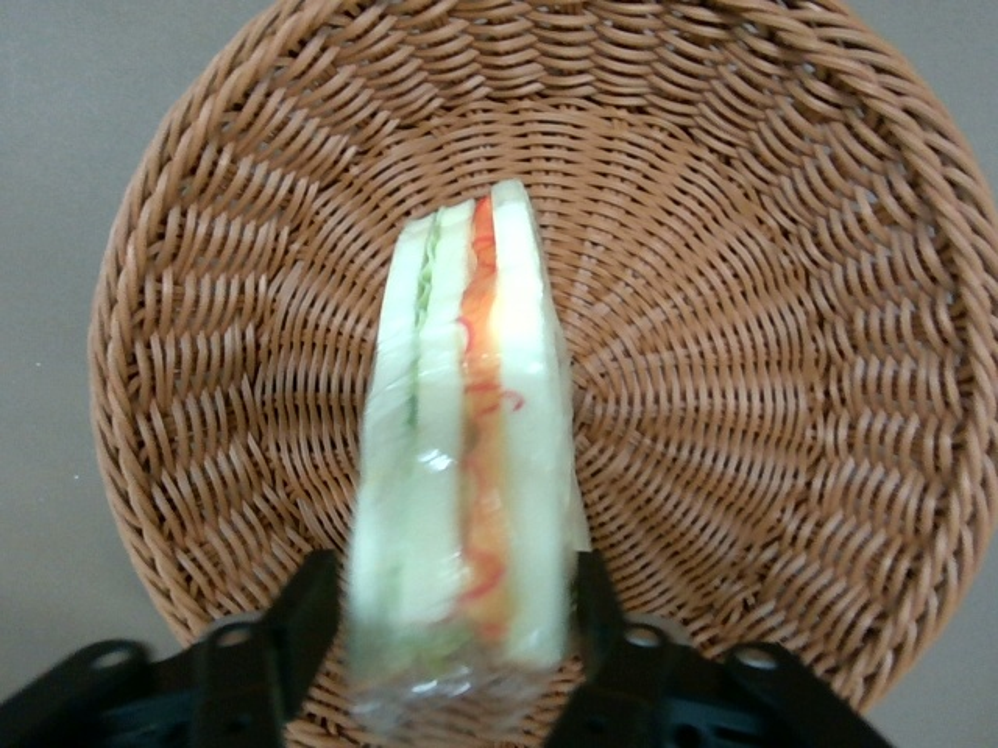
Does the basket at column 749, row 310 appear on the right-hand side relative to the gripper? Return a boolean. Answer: true
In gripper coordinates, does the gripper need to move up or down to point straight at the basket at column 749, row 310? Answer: In the end effector's frame, the vertical direction toward the basket at column 749, row 310 is up.
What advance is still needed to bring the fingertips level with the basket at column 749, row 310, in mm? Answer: The forward offset of the basket at column 749, row 310 from the gripper's fingertips along the approach axis is 69 mm.
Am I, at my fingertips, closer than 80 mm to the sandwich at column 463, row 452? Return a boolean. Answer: true
